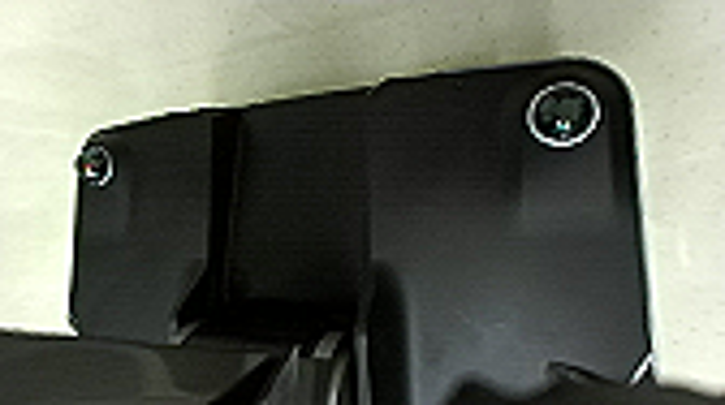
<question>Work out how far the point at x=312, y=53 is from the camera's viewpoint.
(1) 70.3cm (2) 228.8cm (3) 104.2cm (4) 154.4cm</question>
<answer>1</answer>
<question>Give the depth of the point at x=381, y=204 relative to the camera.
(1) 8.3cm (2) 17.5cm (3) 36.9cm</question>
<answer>3</answer>
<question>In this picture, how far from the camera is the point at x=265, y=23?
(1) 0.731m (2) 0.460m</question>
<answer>1</answer>
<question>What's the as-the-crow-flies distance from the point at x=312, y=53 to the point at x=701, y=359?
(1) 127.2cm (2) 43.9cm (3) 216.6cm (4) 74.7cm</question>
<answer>4</answer>
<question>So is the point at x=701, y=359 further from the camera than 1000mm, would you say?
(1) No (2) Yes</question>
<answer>1</answer>
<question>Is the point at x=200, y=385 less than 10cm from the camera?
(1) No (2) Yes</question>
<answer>1</answer>
